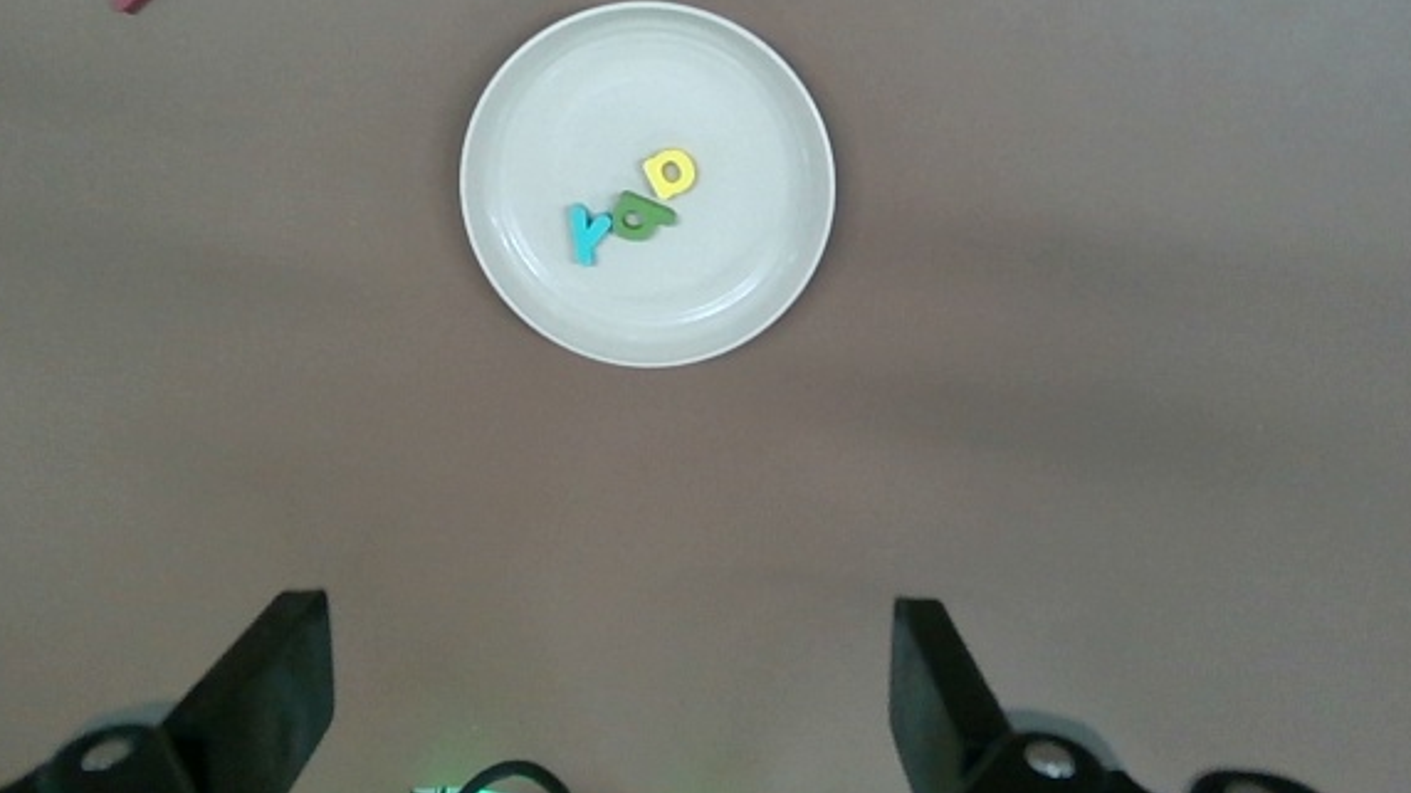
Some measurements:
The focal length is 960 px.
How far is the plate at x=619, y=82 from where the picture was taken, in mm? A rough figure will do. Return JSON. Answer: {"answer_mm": 509}
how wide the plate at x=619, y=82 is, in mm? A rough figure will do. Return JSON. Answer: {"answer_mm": 198}
